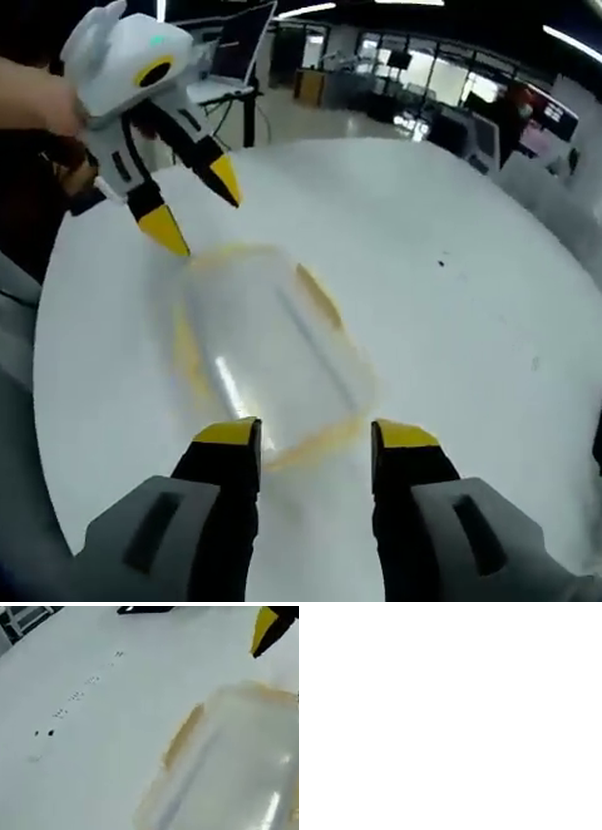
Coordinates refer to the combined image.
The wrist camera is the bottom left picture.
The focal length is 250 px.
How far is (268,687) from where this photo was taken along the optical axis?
1.029 ft

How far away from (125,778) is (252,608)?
486 millimetres

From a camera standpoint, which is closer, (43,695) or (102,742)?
(102,742)

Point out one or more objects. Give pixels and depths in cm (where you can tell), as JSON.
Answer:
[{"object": "clear plastic container", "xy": [233, 780]}, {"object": "white table", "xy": [34, 812], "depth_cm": 27.7}]

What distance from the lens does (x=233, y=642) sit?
41.5 cm

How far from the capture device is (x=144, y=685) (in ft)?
1.262

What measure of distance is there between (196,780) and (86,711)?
214 millimetres

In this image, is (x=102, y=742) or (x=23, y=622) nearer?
(x=102, y=742)

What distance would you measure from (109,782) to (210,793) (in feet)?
0.389

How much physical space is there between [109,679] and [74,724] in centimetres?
10.5

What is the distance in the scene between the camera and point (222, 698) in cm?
32.2

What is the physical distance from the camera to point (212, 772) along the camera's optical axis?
25.1 centimetres

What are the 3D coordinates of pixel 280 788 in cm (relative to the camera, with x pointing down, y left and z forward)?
(6.9, -13.3, 21.7)

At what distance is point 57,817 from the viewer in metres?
0.262

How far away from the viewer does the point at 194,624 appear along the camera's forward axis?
0.494 metres

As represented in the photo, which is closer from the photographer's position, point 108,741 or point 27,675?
point 108,741

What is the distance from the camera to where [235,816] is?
211mm

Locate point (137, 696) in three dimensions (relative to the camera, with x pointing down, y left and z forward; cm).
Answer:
(-3.2, 1.8, 36.9)
